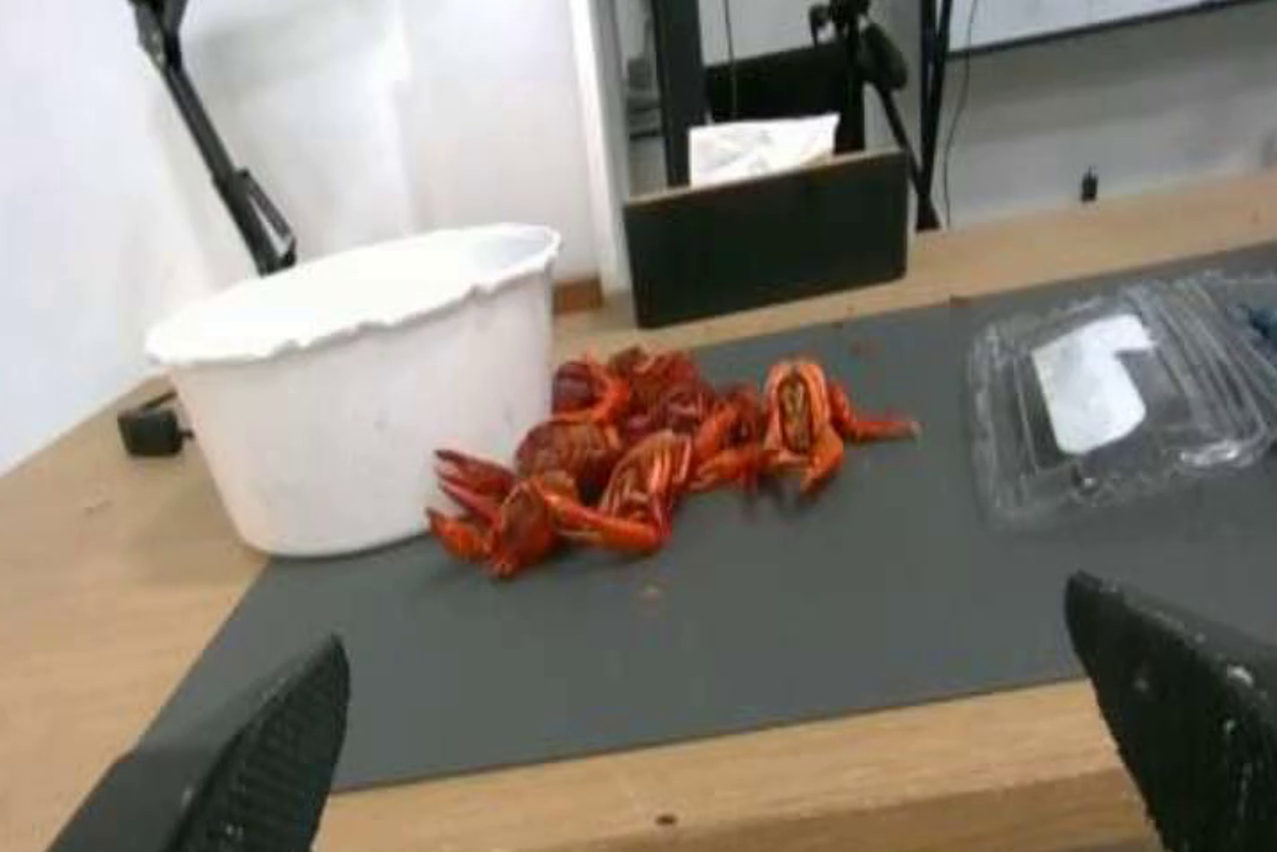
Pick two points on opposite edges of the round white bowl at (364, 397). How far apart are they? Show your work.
Real span ≈ 18.5 cm
Opposite edges: (200, 445), (551, 343)
Apparent span = sqrt((551 - 200)^2 + (445 - 343)^2) = 366 px
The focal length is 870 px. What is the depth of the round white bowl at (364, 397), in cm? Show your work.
Distance = focal length * real span / apparent span = 870 * 18.5 / 366 = 44.0 cm
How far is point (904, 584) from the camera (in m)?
0.338
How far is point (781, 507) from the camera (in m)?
0.406
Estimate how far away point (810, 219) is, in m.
0.693
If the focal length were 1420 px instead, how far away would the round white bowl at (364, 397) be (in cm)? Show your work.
Distance = focal length * real span / apparent span = 1420 * 18.5 / 366 = 71.8 cm
